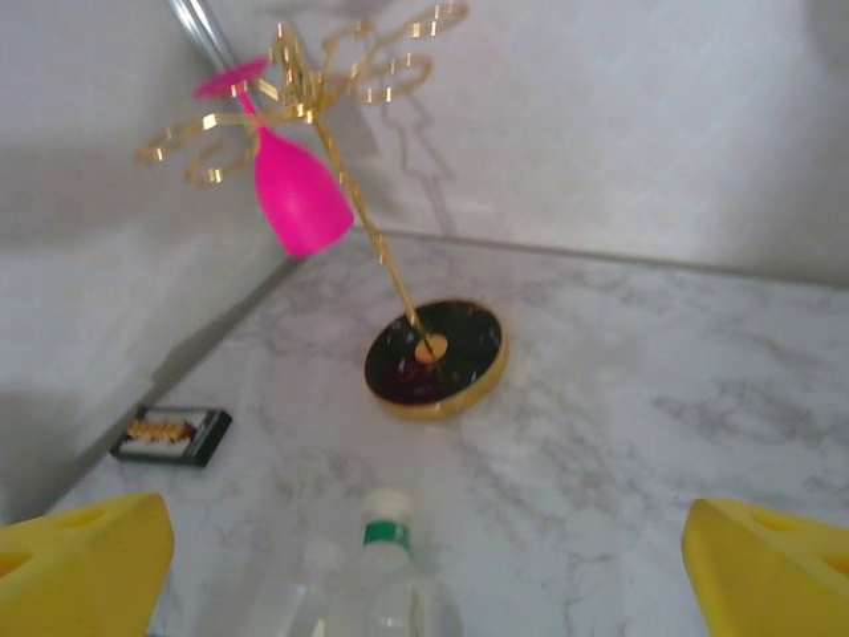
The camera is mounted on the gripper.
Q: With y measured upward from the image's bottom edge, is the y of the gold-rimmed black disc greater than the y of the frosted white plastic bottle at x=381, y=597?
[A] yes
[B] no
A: [A]
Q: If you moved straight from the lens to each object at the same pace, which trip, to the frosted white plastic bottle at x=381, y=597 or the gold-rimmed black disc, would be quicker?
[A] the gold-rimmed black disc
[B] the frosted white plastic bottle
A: [B]
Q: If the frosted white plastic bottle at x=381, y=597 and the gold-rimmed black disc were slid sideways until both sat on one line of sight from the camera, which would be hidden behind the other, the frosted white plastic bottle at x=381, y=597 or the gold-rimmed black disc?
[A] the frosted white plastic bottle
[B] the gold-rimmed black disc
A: [B]
